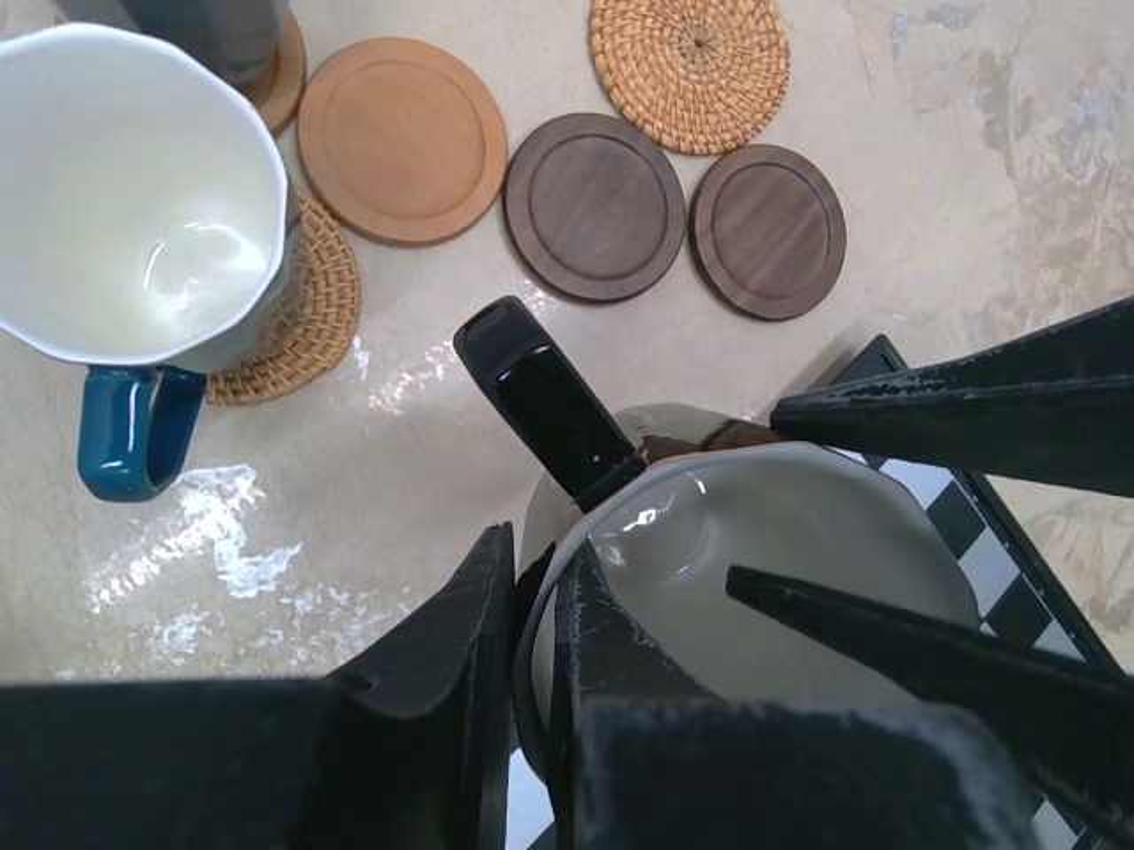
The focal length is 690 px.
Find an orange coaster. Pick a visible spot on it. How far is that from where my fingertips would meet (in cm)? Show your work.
Where the fingertips would meet: pixel (540, 544), depth ≈ 14.8 cm
Orange coaster: pixel (403, 142), depth ≈ 30.0 cm
Forward = object depth - fingertip depth = 30.0 - 14.8 = 15.2 cm
Right of the fingertips ≈ -6.8 cm
Down from the fingertips ≈ -15.0 cm
Distance = √(forward² + right² + down²) = √(15.2² + (-6.8)² + (-15.0)²) = 22.4 cm
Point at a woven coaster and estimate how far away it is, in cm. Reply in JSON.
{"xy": [695, 71], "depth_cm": 34.1}
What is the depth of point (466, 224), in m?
0.307
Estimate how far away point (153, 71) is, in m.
0.175
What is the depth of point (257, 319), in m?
0.195
